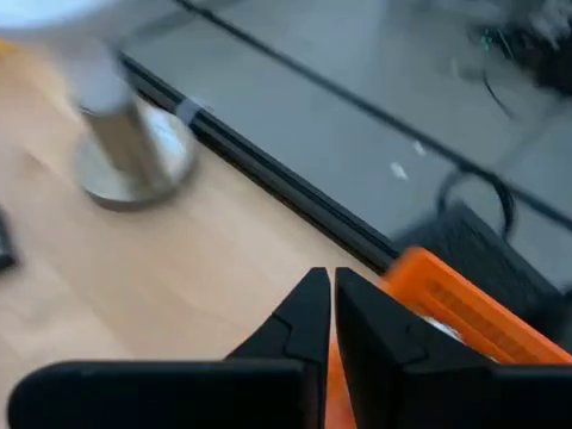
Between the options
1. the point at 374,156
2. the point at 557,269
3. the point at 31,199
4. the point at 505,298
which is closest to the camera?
the point at 505,298

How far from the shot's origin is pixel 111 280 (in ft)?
0.916

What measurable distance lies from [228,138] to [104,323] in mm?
179

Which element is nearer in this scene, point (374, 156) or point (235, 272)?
point (235, 272)

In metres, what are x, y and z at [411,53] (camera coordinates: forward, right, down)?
(1.801, 0.593, -0.761)

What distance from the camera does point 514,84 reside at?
168.3 cm

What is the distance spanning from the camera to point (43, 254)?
0.945ft

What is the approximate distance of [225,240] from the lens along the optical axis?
11.97 inches

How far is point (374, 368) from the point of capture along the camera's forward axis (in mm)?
68

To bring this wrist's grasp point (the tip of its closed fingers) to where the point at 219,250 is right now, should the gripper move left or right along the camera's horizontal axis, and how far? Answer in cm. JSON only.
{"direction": "left", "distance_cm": 6.3}

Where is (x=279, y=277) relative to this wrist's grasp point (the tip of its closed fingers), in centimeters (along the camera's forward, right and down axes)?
(17.9, -1.7, 2.8)

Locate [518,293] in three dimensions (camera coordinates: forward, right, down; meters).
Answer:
(0.295, 0.181, 0.062)

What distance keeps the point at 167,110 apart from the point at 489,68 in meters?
1.824

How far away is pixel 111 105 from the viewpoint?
0.260 meters

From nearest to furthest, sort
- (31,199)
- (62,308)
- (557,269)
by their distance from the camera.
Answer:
1. (62,308)
2. (31,199)
3. (557,269)

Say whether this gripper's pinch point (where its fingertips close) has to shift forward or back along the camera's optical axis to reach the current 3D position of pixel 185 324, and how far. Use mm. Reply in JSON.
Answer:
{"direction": "forward", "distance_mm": 154}

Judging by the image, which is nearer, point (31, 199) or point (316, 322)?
point (316, 322)

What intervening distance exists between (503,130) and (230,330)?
158.3cm

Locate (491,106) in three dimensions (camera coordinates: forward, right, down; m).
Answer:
(1.591, 0.861, -0.452)

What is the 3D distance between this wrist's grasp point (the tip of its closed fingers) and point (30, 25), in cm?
18.4

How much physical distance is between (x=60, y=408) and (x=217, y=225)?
27.8 cm

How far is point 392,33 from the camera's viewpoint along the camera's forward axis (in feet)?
6.205

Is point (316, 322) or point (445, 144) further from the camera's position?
point (445, 144)

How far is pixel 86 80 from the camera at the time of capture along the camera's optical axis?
238 mm

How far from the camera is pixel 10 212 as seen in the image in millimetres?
307

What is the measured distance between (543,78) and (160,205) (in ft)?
6.101

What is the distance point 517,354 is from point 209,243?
0.221 metres
